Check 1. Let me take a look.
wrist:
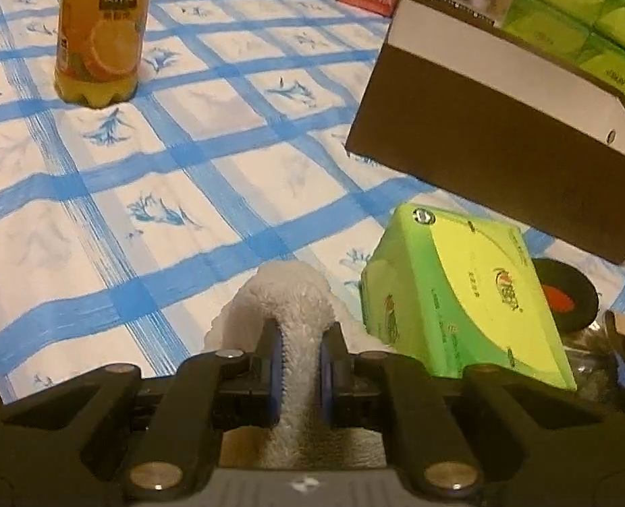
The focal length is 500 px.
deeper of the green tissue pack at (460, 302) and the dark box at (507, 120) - the dark box
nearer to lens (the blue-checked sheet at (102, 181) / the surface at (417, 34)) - the blue-checked sheet at (102, 181)
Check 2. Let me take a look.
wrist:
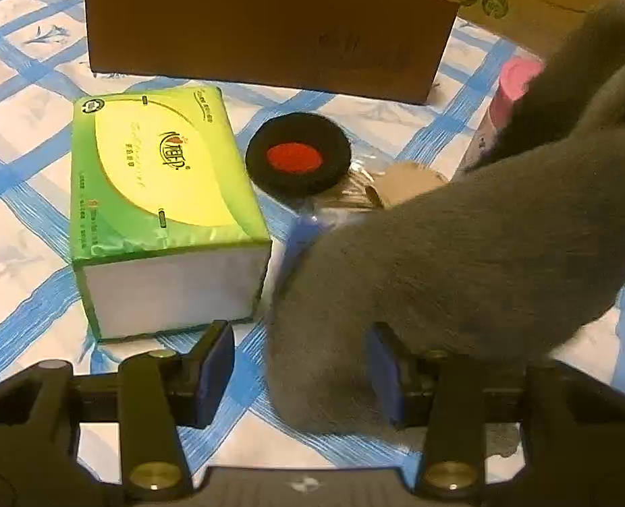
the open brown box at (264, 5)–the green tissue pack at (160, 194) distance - 24.2 cm
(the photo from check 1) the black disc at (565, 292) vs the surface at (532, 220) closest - the black disc at (565, 292)
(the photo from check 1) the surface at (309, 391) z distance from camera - 12.8 cm
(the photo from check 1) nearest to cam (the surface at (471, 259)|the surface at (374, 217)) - the surface at (471, 259)
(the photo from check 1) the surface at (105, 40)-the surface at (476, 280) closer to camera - the surface at (476, 280)
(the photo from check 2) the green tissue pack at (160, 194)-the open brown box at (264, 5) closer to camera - the green tissue pack
